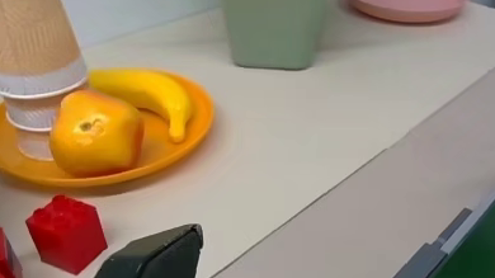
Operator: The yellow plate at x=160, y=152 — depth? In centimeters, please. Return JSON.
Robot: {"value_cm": 43.0}
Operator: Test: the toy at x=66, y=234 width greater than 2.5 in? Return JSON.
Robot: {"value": false}
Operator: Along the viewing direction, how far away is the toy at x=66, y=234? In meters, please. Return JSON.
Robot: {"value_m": 0.310}
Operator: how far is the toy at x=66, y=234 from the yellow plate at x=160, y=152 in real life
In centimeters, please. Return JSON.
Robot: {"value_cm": 13.8}
